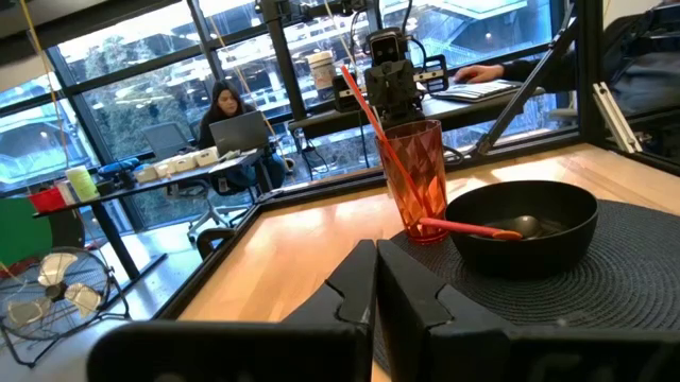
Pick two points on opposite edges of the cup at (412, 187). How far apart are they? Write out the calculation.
True span ≈ 16.8 cm
Opposite edges: (408, 125), (417, 242)
Span in the image = √((417 − 408)² + (242 − 125)²) = 117 px
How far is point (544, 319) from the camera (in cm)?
30.1
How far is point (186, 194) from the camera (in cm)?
303.5
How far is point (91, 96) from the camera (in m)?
3.194
